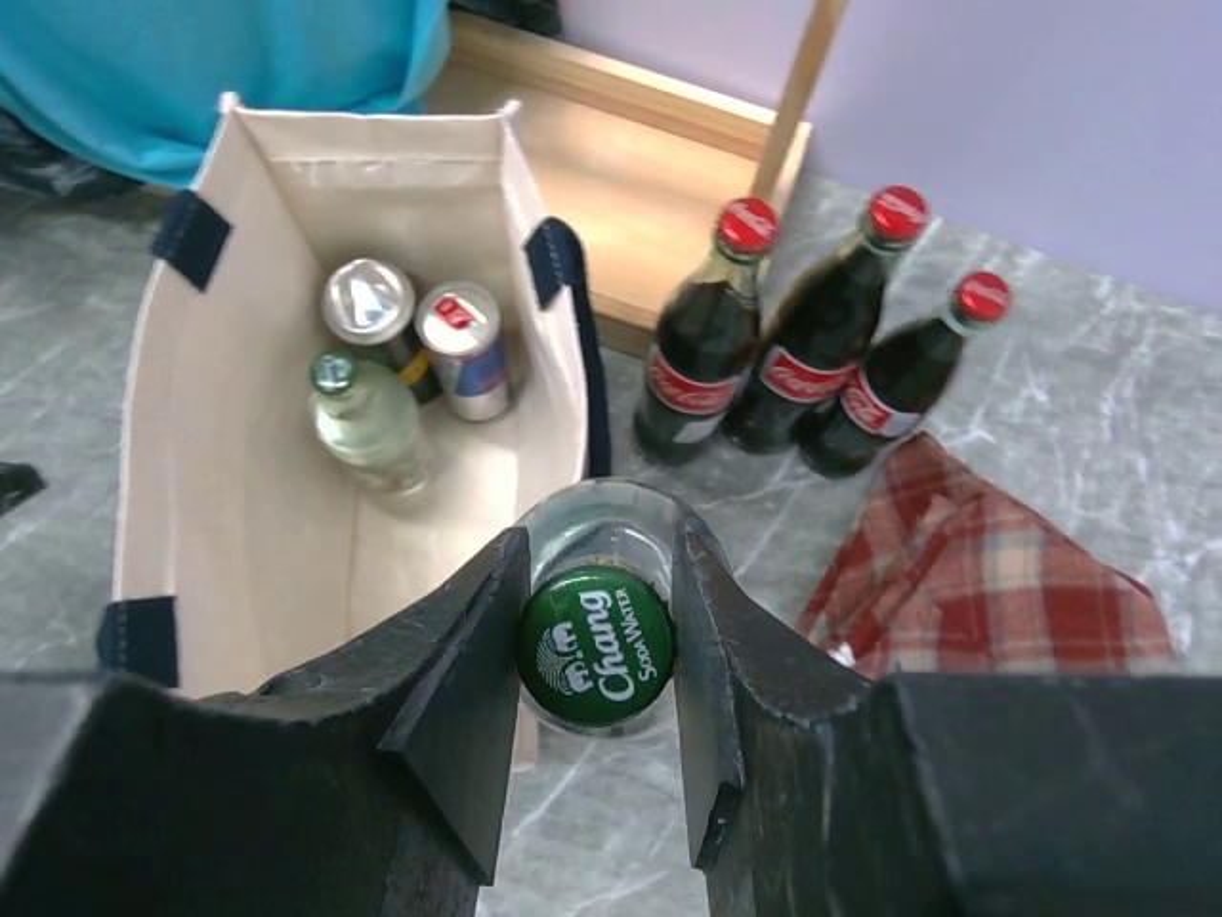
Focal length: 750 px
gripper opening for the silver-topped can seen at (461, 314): 51 mm.
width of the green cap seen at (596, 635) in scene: 26 mm.
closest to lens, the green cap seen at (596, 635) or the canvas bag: The green cap.
